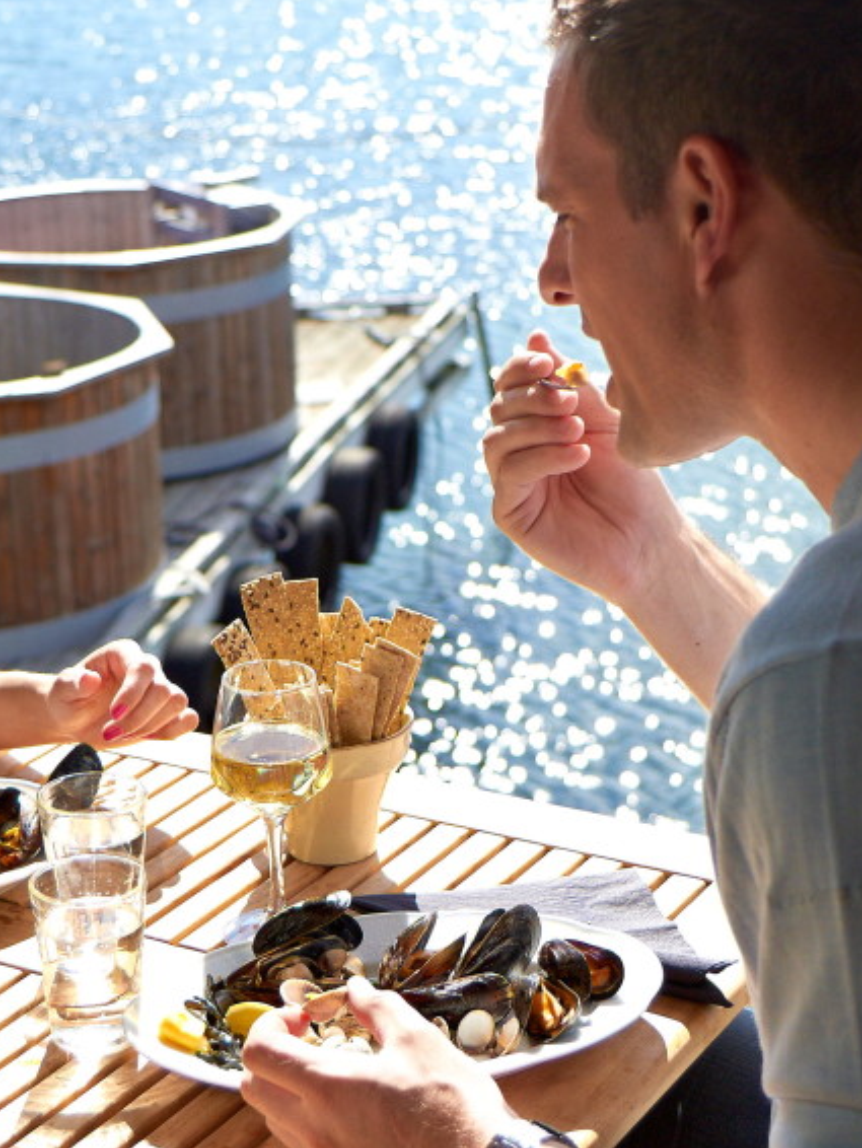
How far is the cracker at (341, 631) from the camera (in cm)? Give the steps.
Opposite edges: (344, 596), (344, 663)
Physical span ≈ 6.5 cm
Apparent span = 663 − 596 = 67 px
Focal length ≈ 1990 px
Distance = focal length × physical span / apparent span = 1990 × 6.5 / 67 = 193.1 cm
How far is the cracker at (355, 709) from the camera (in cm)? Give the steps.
Opposite edges: (354, 664), (354, 745)
Physical span ≈ 7.7 cm
Apparent span = 745 − 664 = 81 px
Distance = focal length × physical span / apparent span = 1990 × 7.7 / 81 = 189.2 cm
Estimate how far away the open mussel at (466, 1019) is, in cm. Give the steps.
Opposite edges: (401, 995), (526, 995)
Physical span ≈ 10.1 cm
Apparent span = 526 − 401 = 125 px
Distance = focal length × physical span / apparent span = 1990 × 10.1 / 125 = 160.8 cm
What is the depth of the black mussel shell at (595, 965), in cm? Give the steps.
Opposite edges: (594, 944), (594, 1001)
Physical span ≈ 4.8 cm
Apparent span = 1001 − 944 = 57 px
Distance = focal length × physical span / apparent span = 1990 × 4.8 / 57 = 167.6 cm
